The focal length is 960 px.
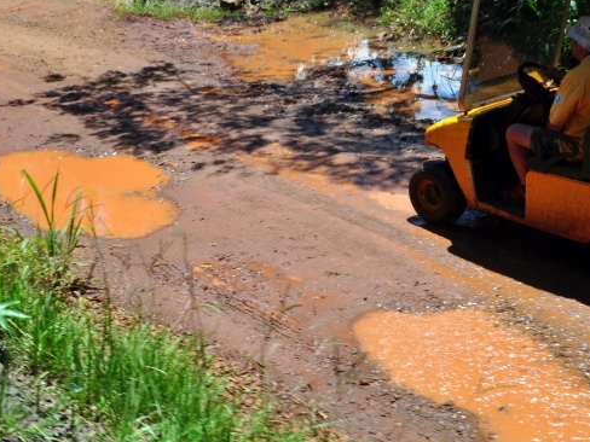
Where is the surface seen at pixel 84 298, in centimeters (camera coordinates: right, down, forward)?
(-127, 47, 598)

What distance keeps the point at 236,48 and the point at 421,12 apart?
2706mm

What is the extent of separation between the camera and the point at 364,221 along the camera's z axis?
7.13 metres

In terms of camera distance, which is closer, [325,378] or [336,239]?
[325,378]

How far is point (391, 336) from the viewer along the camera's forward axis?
5482mm

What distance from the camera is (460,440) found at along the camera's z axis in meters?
4.53

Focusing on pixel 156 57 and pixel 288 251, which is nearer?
pixel 288 251

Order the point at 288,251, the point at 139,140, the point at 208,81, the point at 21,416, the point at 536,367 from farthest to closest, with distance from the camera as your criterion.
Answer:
the point at 208,81 > the point at 139,140 > the point at 288,251 > the point at 536,367 > the point at 21,416

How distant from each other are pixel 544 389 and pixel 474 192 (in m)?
2.01

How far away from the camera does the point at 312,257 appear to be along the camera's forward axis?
654 cm

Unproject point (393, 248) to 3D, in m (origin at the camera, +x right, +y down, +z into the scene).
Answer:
(0.69, 0.19, 6.66)

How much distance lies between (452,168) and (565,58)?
4.07m

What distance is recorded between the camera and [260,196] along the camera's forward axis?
7.71 metres

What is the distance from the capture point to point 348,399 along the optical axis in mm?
4910

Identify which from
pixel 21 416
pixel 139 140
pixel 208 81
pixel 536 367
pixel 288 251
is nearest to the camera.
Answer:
pixel 21 416

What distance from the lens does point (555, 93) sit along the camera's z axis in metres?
6.22

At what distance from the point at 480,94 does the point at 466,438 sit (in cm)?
303

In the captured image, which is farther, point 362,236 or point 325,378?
point 362,236

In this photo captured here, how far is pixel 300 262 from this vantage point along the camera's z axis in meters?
6.48

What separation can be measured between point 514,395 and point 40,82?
830 centimetres

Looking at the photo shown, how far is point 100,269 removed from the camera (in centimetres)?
649

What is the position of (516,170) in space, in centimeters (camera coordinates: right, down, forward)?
(151, -34, 642)

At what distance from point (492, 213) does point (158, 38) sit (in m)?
8.55
